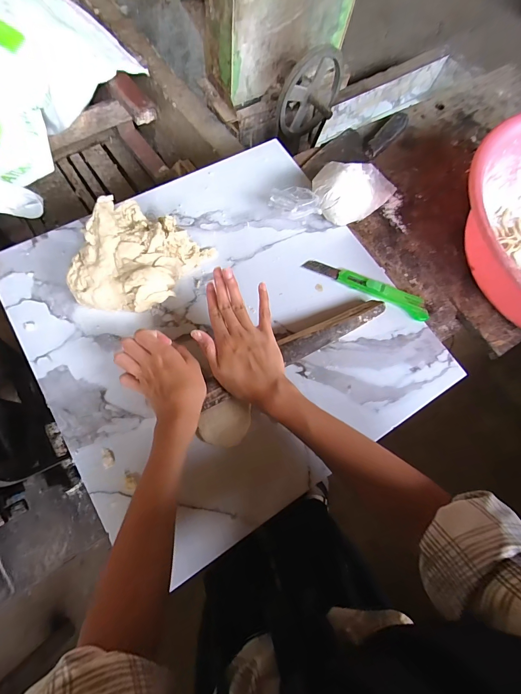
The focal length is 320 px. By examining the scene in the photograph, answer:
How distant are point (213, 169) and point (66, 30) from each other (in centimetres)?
55.3

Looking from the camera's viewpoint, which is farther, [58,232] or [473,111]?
[473,111]

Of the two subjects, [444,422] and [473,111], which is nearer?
[473,111]

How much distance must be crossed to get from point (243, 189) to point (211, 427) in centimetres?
37.5

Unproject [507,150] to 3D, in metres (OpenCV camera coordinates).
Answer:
(0.386, -0.308, 0.503)

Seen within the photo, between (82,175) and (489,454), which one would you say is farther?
(489,454)

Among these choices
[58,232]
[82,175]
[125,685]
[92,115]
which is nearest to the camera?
[125,685]

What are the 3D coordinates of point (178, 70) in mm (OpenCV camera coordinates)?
(-352, -1196, 1385)

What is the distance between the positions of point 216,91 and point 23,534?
3.406 ft

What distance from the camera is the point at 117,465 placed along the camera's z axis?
0.382 meters

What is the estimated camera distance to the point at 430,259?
1.709 ft

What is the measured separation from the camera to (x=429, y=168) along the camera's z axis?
584 millimetres

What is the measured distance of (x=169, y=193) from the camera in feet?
1.668

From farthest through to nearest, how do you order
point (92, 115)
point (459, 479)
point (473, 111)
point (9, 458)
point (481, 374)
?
point (459, 479), point (481, 374), point (92, 115), point (473, 111), point (9, 458)

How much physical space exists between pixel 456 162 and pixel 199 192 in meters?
0.479

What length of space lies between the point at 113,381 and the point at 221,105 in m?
0.767

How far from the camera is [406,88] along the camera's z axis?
176.6 cm

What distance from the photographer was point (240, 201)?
51.2 cm

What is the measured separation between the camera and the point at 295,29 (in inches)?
28.98

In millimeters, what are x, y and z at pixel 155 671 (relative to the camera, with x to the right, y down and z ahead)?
(-75, 231, 228)

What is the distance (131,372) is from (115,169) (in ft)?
2.926

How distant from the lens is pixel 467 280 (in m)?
0.511

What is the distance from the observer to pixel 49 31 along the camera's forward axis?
66.9 centimetres
